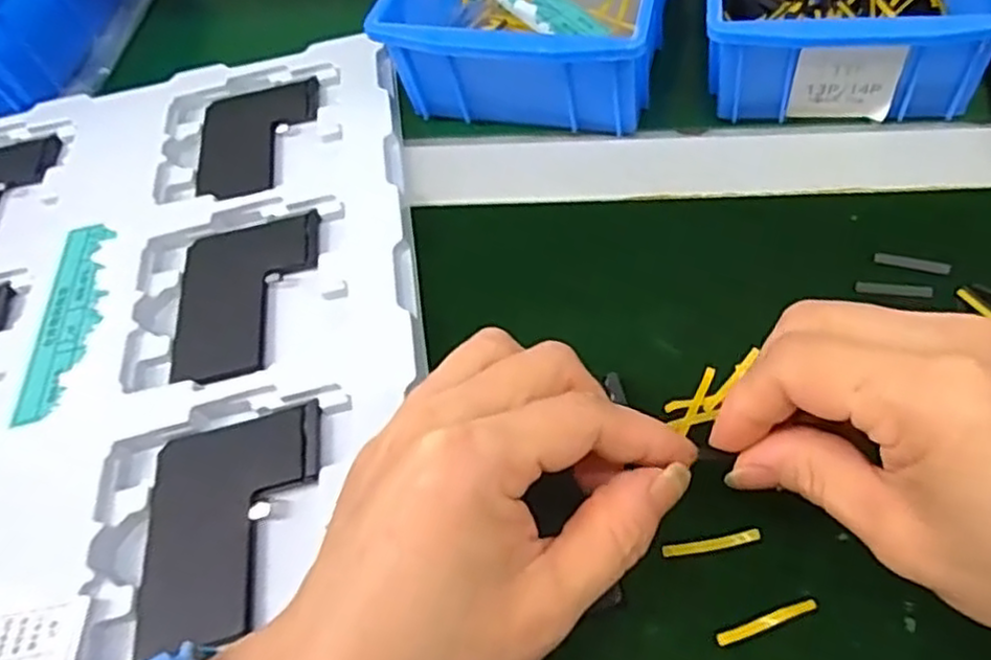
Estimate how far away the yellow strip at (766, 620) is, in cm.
22.7
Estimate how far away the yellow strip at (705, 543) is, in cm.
24.2
